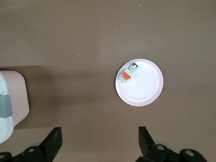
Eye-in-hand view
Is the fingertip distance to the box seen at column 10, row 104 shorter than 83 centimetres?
Yes
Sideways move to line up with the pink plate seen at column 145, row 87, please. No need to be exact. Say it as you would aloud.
Right sixteen centimetres
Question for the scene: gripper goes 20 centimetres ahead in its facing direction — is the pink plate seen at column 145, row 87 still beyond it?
Yes
